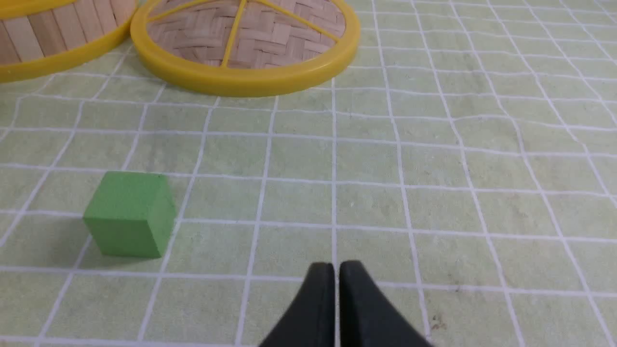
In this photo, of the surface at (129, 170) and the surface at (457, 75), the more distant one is the surface at (457, 75).
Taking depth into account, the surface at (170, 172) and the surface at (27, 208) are 77 millimetres apart.
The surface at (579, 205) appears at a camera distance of 258 millimetres.
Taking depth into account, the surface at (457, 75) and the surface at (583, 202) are 140 millimetres apart.
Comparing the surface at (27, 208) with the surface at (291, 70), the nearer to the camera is the surface at (27, 208).
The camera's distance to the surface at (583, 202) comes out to 260 millimetres.
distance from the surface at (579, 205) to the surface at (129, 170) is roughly 268 millimetres
